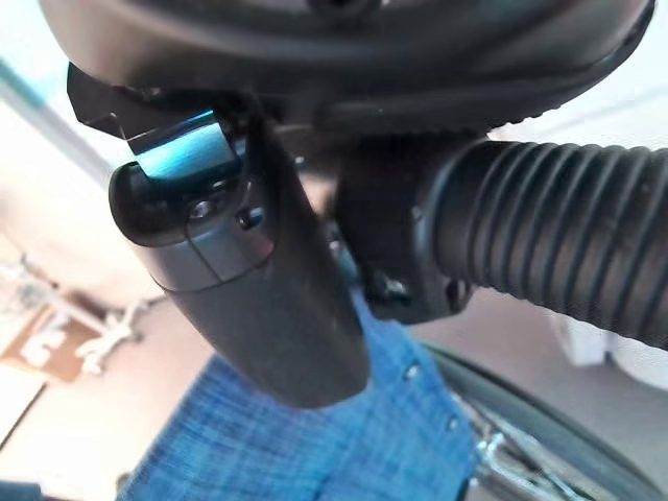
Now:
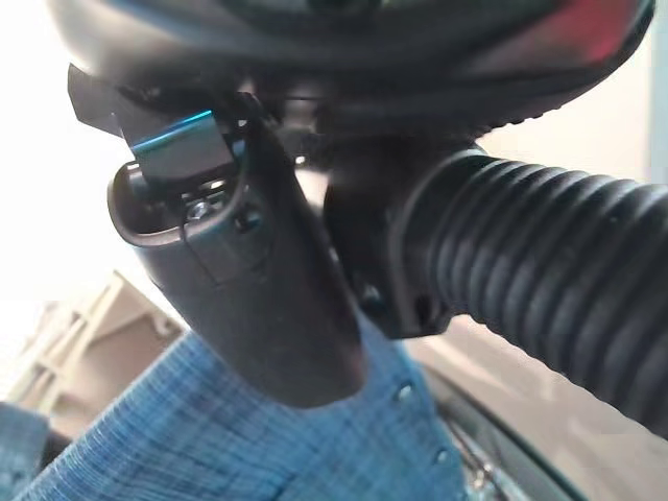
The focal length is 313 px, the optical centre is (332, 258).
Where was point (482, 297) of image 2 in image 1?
[526, 275]
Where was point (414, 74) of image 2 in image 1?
on the gripper
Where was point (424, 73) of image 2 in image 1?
on the gripper
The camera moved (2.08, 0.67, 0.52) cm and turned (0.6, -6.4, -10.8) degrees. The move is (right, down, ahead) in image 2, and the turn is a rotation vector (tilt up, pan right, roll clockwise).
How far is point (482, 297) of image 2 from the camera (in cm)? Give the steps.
Match in image 1: (526, 275)
Lens distortion: small
Without the rotation = (526, 275) rotated by (-0.6, 6.4, 10.8) degrees = (571, 322)
Shift in x = 571 - 482 = 89 px
Pixels from centre = 571 - 332 = 239 px
Depth = (focal length × move right - pixels from centre × move ahead) / shift = (313 × 2.08 - 239 × 0.52) / 89 = (651.04 - 124.28) / 89 = 526.76 / 89 = 5.9 cm
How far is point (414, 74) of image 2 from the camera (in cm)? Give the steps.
Match in image 1: it moves with the camera, so can't triangulate
Depth by eye ≈ 4.8 cm
